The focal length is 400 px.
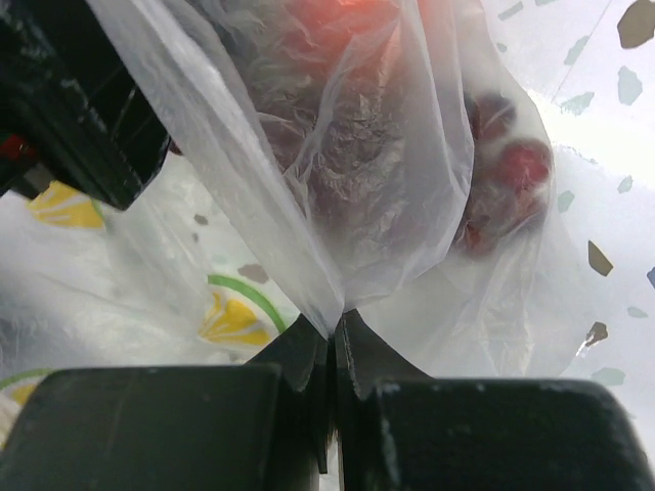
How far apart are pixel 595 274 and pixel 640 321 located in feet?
0.102

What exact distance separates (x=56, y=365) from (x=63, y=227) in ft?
0.358

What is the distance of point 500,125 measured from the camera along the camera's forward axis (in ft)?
0.609

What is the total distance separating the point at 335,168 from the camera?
7.94 inches

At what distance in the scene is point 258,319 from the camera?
254 millimetres

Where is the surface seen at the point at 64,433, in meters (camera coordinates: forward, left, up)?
(0.030, 0.021, -0.014)

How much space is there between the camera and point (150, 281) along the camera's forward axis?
0.271 meters

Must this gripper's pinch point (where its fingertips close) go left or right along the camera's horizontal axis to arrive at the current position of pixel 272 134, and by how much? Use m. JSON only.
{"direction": "left", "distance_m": 0.031}

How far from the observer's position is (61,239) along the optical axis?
0.922ft

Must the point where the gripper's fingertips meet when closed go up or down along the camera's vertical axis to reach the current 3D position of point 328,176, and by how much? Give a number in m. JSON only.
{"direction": "up", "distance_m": 0.056}

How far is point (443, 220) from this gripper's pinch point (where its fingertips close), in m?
0.075

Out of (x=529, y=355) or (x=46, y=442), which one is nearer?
(x=46, y=442)

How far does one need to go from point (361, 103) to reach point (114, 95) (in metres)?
0.116

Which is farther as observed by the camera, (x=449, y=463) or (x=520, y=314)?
(x=520, y=314)

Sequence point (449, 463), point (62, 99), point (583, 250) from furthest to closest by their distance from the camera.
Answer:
point (583, 250) > point (62, 99) > point (449, 463)

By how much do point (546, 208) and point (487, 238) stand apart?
0.030m

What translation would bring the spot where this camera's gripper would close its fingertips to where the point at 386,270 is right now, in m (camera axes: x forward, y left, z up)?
(0.055, -0.027, 0.008)

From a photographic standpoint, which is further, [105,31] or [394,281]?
[394,281]

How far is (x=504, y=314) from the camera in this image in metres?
0.208

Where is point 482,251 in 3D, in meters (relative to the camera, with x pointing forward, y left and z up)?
(0.202, -0.074, 0.000)

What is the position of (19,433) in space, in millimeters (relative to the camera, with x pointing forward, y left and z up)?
(31, 24, -14)

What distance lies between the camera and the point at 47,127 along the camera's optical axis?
0.330ft

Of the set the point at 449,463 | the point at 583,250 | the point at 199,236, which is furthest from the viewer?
the point at 199,236

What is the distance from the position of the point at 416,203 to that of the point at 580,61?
0.094m

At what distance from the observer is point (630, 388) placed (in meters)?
0.199

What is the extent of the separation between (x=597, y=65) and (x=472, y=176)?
6.9cm

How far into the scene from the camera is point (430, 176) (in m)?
0.191
